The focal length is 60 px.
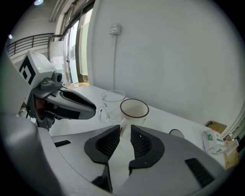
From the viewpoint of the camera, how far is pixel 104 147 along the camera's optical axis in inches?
2.43

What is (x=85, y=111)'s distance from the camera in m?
0.10

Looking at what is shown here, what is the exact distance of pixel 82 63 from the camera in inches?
42.29

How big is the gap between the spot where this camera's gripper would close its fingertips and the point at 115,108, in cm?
6.9

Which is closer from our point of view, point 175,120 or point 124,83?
point 175,120

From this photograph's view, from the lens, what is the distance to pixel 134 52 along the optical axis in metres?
0.34

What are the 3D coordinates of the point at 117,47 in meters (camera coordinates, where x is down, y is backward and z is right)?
(-0.385, -0.363, -0.052)

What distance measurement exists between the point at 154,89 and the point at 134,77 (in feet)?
0.54

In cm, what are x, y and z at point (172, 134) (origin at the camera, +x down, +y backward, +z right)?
(11.0, -12.6, 14.1)

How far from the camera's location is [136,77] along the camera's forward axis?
0.41 meters

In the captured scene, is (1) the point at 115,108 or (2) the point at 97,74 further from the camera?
(2) the point at 97,74

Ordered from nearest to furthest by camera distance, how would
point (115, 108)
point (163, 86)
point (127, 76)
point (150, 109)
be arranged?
point (115, 108)
point (150, 109)
point (163, 86)
point (127, 76)

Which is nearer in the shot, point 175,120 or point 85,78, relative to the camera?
point 175,120

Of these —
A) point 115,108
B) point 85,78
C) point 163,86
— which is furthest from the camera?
point 85,78

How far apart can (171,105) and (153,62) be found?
13.19 inches

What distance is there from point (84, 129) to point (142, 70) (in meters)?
0.45

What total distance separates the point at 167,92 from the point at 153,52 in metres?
0.28

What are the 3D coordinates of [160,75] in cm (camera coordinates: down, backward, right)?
(-14.3, -33.0, 23.7)

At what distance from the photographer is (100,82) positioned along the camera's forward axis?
59.1 centimetres

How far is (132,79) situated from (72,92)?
390 mm

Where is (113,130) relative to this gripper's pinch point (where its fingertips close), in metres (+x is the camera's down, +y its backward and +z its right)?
(-0.001, 0.023, -0.011)

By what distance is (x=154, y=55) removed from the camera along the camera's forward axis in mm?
295

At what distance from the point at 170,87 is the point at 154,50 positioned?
26.4cm

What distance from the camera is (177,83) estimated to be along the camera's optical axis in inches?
11.61

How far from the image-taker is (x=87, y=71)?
1111mm

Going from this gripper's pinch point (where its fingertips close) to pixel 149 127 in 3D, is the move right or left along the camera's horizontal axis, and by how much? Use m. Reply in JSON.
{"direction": "right", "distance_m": 0.103}

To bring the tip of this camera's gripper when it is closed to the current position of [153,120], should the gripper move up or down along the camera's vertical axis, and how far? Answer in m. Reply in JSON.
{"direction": "down", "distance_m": 0.047}
